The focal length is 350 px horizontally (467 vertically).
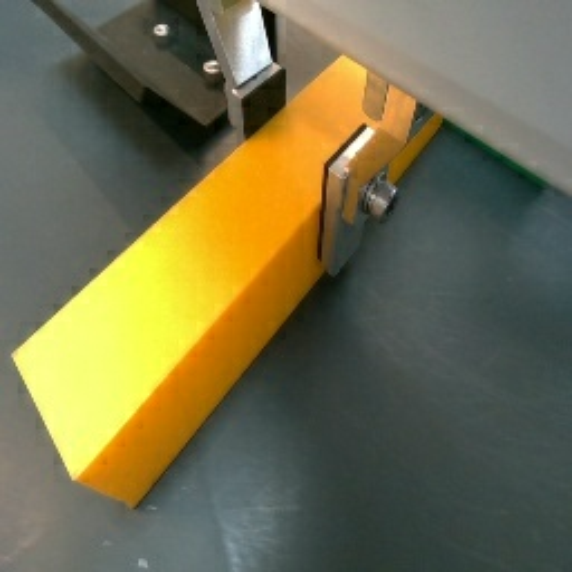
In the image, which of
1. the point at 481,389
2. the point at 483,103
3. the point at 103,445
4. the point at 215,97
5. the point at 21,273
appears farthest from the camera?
the point at 215,97

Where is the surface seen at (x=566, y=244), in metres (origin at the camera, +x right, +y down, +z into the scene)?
(0.127, -0.014, 0.153)

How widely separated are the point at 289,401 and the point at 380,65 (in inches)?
3.56

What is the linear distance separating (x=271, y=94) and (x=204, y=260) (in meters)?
0.060

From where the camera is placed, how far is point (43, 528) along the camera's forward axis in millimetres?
113

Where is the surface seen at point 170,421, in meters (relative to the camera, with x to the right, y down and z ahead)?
(-0.033, 0.031, 0.105)

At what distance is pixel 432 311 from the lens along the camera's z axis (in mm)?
142

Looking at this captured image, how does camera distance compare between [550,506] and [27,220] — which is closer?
[550,506]

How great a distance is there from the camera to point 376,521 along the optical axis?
0.110m

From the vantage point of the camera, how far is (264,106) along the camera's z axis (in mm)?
135

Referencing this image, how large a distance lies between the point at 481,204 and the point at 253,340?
0.397 feet

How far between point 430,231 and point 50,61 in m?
0.255

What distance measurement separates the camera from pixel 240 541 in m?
0.109

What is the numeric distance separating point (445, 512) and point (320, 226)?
0.267 ft

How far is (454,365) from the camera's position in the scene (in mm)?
131

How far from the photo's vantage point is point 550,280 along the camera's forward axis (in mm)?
145

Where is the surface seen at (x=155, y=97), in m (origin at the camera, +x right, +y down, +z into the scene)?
(-0.057, -0.065, 0.158)

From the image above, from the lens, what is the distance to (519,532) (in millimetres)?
107

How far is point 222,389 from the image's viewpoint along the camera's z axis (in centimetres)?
12.3

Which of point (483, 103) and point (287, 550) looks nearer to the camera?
point (483, 103)

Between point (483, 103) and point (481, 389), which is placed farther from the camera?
point (481, 389)

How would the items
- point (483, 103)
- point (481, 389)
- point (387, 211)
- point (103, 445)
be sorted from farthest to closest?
point (481, 389), point (387, 211), point (103, 445), point (483, 103)

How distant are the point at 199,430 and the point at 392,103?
0.337 feet
